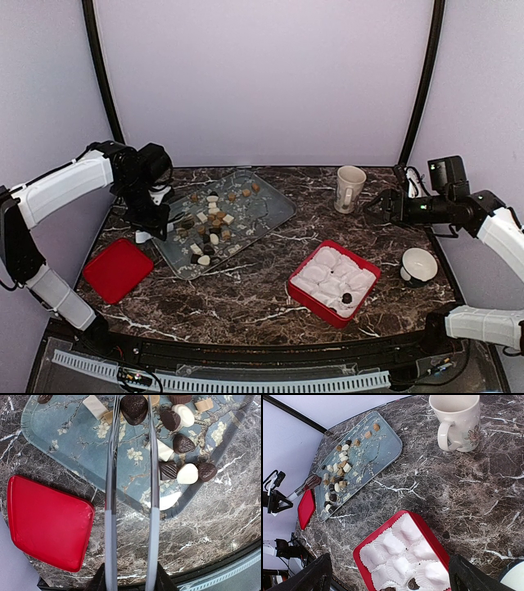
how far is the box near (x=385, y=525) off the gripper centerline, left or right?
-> 1.0 centimetres to the left
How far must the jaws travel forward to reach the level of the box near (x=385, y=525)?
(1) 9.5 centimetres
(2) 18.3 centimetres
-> 2
